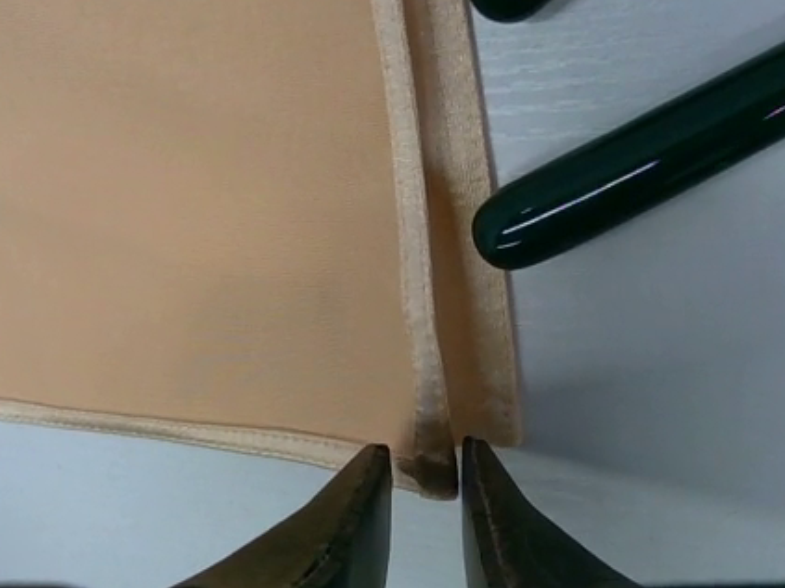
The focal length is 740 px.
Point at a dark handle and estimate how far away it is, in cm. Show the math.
Location: (672, 149)
Endpoints: (745, 63), (782, 135)
Size in pixels = sqrt((782 - 745)^2 + (135 - 63)^2) = 81 px
Physical size ≈ 1.2 cm
Distance = focal length * physical size / size in pixels = 740 * 1.2 / 81 = 11.0 cm
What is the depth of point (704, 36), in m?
0.108
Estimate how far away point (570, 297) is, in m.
0.136
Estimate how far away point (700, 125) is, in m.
0.108
